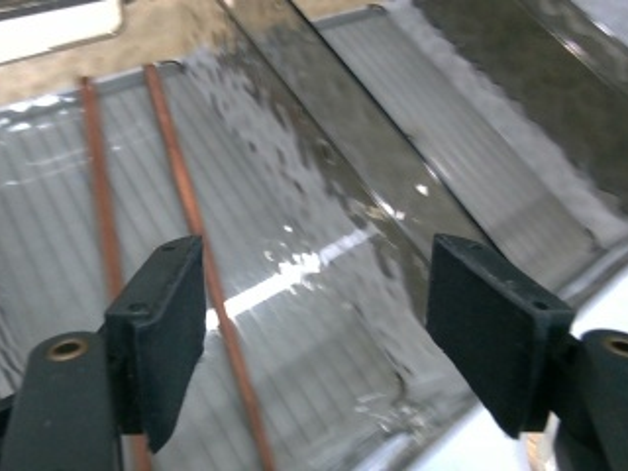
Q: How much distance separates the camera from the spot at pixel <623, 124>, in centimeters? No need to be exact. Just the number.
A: 26
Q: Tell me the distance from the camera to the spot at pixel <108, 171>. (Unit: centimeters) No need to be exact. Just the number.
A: 23
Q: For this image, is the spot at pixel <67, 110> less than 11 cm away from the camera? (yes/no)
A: No.
